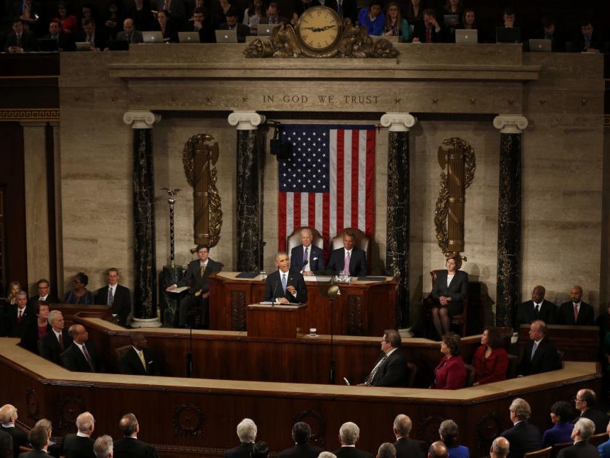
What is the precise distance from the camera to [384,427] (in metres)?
10.9

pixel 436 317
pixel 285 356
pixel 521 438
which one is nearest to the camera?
pixel 521 438

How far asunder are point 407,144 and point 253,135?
2.46 meters

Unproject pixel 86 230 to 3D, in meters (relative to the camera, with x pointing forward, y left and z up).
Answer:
(17.19, 3.68, -0.03)

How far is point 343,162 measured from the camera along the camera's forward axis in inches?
666

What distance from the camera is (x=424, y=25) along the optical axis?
16134 millimetres

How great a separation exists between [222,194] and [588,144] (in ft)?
19.7

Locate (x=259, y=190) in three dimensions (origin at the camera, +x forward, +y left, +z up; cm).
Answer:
(1694, 75, 64)

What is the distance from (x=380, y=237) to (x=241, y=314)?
2.98 meters

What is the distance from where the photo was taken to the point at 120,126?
16965mm

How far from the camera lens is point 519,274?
16175 mm

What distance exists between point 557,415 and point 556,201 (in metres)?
6.65

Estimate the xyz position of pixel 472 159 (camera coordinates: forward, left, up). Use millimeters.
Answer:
(16552, -2709, 1119)

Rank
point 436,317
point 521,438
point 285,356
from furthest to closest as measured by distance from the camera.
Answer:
point 436,317, point 285,356, point 521,438

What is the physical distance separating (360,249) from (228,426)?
5.68m

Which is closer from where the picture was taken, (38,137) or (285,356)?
(285,356)

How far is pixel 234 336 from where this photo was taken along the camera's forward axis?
41.8 ft

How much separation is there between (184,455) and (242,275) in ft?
15.4

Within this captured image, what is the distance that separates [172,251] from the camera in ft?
55.5

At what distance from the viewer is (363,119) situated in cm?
1675

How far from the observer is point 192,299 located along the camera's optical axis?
632 inches

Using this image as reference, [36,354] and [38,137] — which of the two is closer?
[36,354]

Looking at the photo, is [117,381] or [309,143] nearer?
[117,381]
